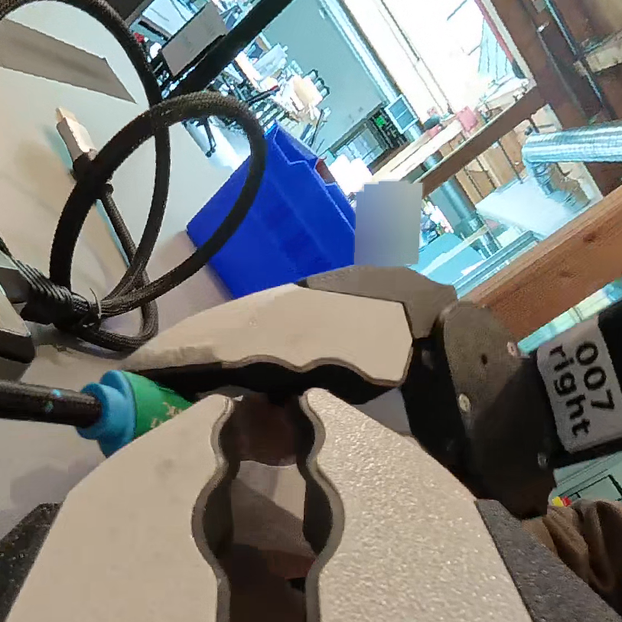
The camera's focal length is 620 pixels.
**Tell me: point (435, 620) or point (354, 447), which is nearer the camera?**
Point (435, 620).

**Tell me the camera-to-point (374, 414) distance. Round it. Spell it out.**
Twenty centimetres.

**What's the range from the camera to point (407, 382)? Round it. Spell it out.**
Twenty centimetres.

